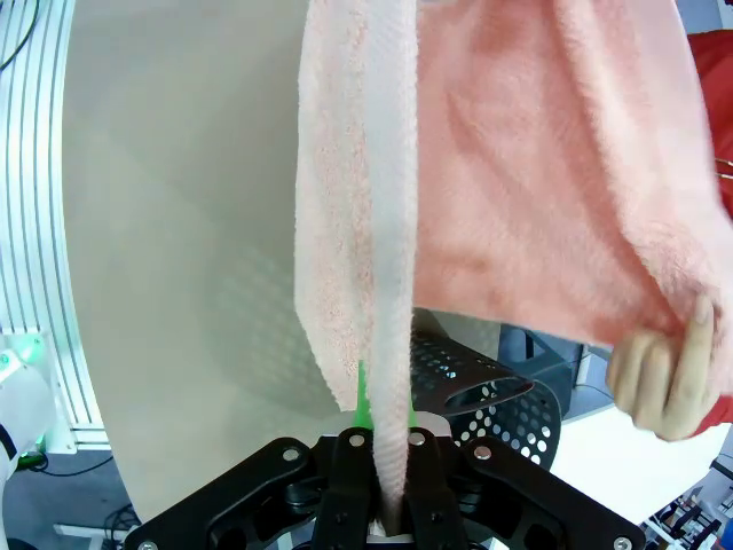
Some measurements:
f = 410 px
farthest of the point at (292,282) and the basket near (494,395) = The point at (292,282).
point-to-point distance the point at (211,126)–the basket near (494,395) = 17.1 inches.
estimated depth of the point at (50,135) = 19.1 inches.
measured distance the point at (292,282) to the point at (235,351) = 4.6 inches.
